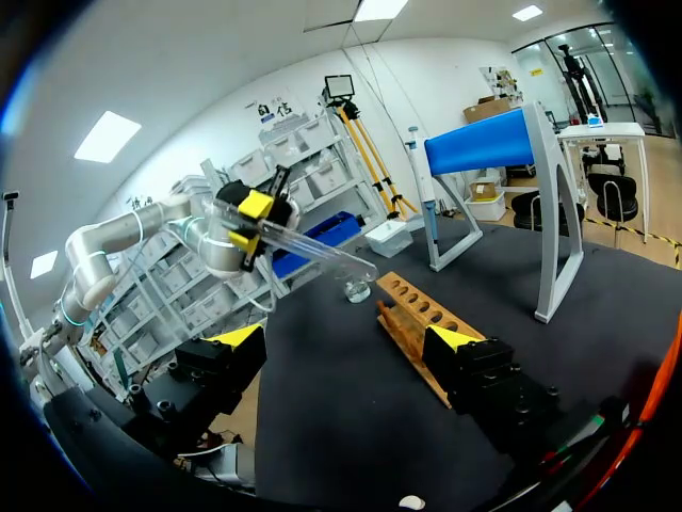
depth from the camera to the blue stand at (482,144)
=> 0.25 meters
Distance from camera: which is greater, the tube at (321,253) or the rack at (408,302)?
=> the rack
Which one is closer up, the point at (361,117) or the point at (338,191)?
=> the point at (338,191)
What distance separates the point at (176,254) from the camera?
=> 2.06 meters
